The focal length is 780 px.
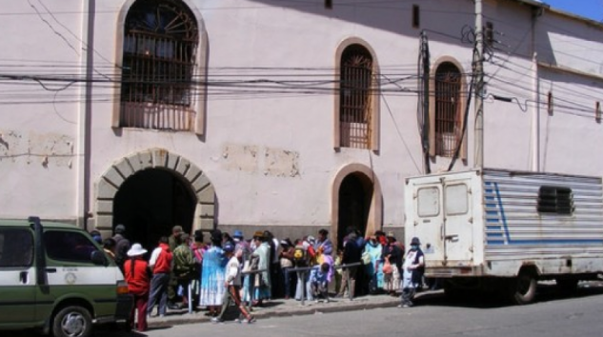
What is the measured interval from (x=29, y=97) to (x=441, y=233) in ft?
29.5

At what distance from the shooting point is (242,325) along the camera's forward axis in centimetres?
1404

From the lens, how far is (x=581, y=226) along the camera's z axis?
58.9ft

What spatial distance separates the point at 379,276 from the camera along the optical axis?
18.3 m

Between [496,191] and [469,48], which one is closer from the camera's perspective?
[496,191]

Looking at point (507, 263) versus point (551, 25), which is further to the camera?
point (551, 25)

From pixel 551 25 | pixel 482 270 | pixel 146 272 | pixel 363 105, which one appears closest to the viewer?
pixel 146 272

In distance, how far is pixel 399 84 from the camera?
71.6ft

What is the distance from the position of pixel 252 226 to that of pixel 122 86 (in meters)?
4.53

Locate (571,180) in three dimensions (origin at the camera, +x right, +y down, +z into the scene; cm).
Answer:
(608, 27, 1767)

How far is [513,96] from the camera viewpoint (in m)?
24.9

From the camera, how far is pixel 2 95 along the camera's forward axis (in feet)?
50.3

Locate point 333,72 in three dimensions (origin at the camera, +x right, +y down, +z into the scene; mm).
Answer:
(845, -2500, 20325)

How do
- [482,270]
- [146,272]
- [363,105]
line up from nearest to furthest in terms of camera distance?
[146,272], [482,270], [363,105]

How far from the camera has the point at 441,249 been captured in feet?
54.4

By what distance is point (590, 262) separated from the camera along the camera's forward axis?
18.2 m

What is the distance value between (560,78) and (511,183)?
11.6 metres

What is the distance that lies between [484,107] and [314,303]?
1004 centimetres

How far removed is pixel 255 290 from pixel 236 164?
3704 millimetres

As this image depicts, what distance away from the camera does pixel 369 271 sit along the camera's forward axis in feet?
60.3

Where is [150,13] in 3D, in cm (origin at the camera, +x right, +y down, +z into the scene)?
(-342, -349, 1747)

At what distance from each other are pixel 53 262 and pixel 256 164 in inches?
320

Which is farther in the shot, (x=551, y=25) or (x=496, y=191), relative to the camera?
(x=551, y=25)
